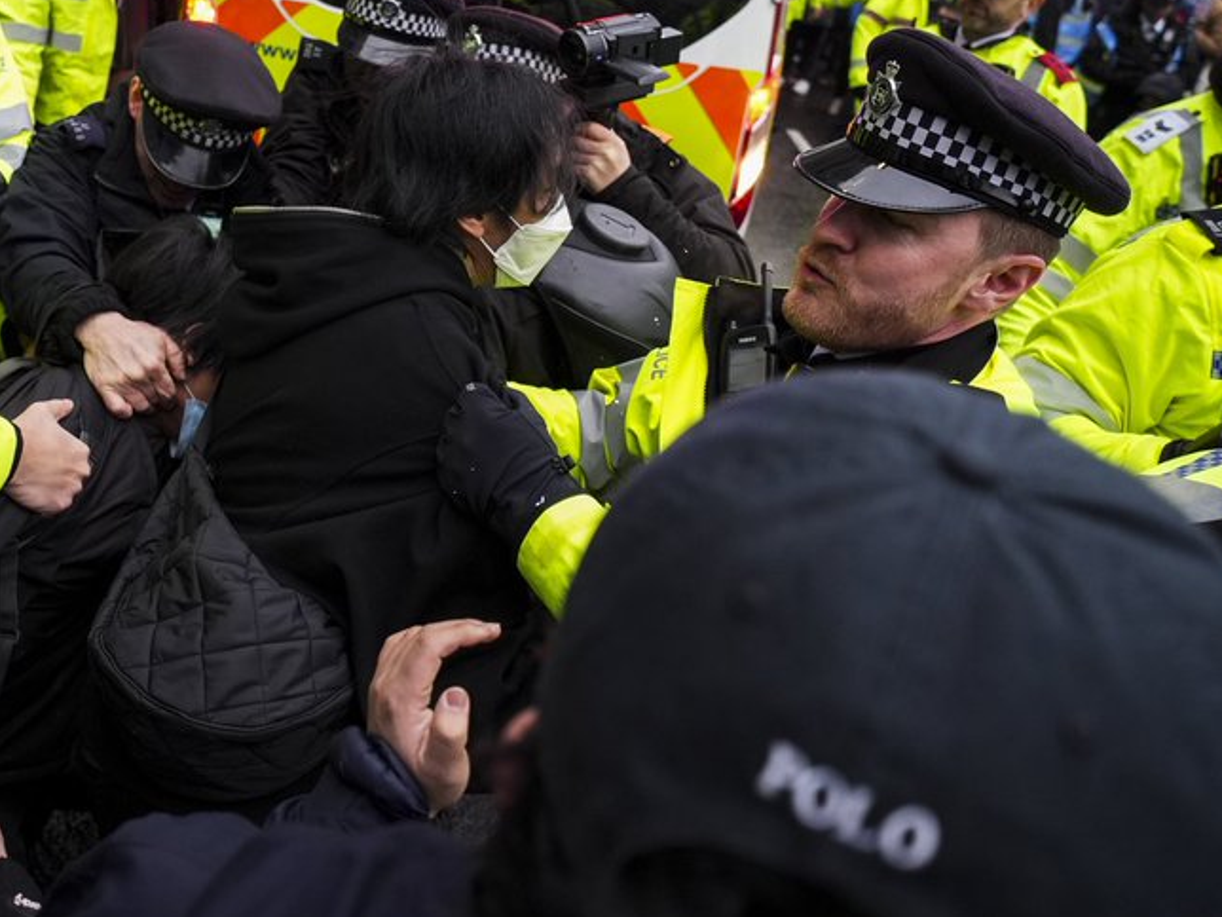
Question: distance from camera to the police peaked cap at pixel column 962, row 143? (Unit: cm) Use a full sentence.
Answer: Seen from the camera, the police peaked cap at pixel column 962, row 143 lies at a depth of 127.0 centimeters.

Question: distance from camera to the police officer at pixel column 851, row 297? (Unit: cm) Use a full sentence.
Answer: Seen from the camera, the police officer at pixel column 851, row 297 lies at a depth of 129.0 centimeters.

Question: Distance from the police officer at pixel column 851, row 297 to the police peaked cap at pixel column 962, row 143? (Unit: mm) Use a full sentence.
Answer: The police peaked cap at pixel column 962, row 143 and the police officer at pixel column 851, row 297 are 178 millimeters apart.

